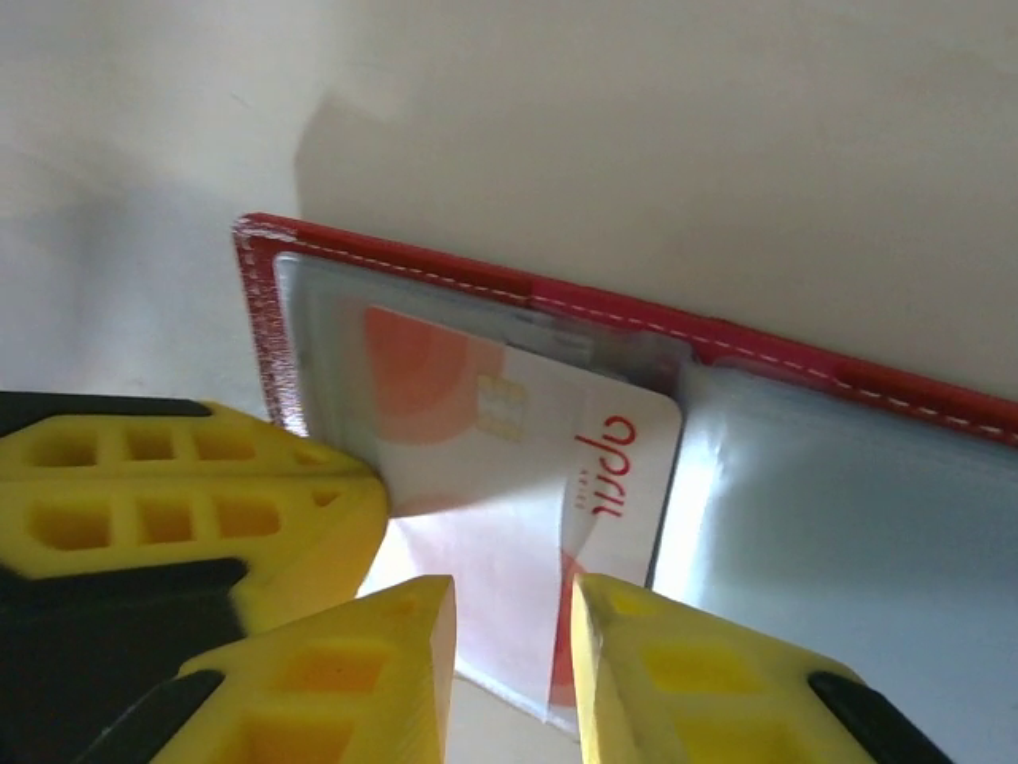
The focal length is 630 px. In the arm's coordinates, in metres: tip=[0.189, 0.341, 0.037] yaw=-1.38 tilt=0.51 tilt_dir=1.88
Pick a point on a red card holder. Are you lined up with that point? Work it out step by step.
Red card holder: at (477, 284)
Where the gripper would land: (560, 538)
Offset right in the image ≈ -0.019 m
Offset up in the image ≈ 0.040 m
Image right, in the arm's axes = (cos(yaw), sin(yaw)) = (cos(-1.38), sin(-1.38)) = (0.190, -0.982)
Image up, in the arm's axes = (-sin(yaw), cos(yaw)) = (0.982, 0.190)
Move = offset right × image right + offset up × image up = -0.019 × (0.190, -0.982) + 0.040 × (0.982, 0.190) = (0.036, 0.026) m
Goal = tip + move = (0.189, 0.341) + (0.036, 0.026) = (0.225, 0.367) m
Distance to move = √(0.036² + 0.026²) = 0.044 m
Lined up (within 0.02 m)? 0.044 ≥ 0.02, so no
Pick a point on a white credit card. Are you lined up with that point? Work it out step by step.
White credit card: at (525, 462)
Where the gripper would land: (560, 538)
Offset right in the image ≈ -0.007 m
Offset up in the image ≈ 0.013 m
Image right, in the arm's axes = (cos(yaw), sin(yaw)) = (cos(-1.38), sin(-1.38)) = (0.190, -0.982)
Image up, in the arm's axes = (-sin(yaw), cos(yaw)) = (0.982, 0.190)
Move = offset right × image right + offset up × image up = -0.007 × (0.190, -0.982) + 0.013 × (0.982, 0.190) = (0.011, 0.009) m
Goal = tip + move = (0.189, 0.341) + (0.011, 0.009) = (0.200, 0.350) m
Distance to move = √(0.011² + 0.009²) = 0.014 m
Lined up (within 0.02 m)? 0.014 < 0.02, so yes
